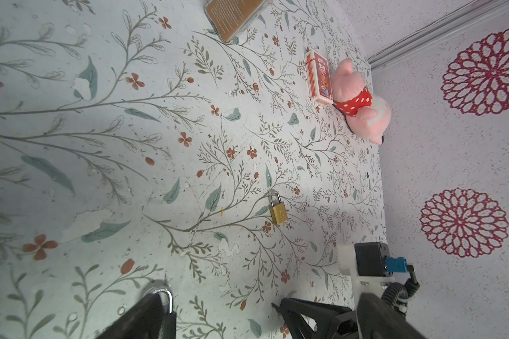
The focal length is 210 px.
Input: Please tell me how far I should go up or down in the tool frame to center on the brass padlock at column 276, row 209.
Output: down by 6.9 cm
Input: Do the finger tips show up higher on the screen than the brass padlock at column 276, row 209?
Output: no
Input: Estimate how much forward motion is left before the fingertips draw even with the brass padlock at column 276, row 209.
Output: 18.2 cm
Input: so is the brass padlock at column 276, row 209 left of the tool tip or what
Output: no
